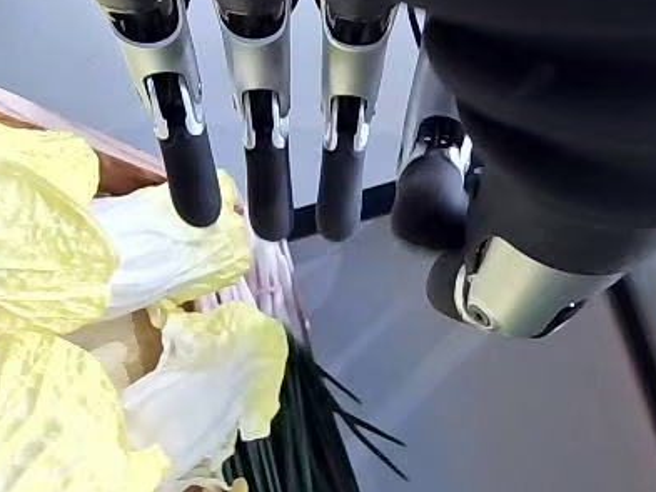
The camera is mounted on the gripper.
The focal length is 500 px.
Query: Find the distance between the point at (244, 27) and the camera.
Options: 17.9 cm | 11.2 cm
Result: 11.2 cm
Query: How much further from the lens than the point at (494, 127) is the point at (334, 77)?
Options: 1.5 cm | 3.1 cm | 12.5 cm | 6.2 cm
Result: 6.2 cm
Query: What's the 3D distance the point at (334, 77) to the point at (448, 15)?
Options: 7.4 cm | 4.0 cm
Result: 7.4 cm
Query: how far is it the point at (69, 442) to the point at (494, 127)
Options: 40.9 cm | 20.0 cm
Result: 20.0 cm
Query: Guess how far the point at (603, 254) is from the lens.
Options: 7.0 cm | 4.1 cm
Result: 7.0 cm
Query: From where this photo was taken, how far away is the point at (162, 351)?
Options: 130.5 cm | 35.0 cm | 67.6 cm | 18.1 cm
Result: 35.0 cm
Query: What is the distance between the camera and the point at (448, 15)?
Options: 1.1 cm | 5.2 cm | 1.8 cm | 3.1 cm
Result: 5.2 cm
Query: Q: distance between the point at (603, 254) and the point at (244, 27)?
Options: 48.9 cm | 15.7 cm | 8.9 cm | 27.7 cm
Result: 8.9 cm
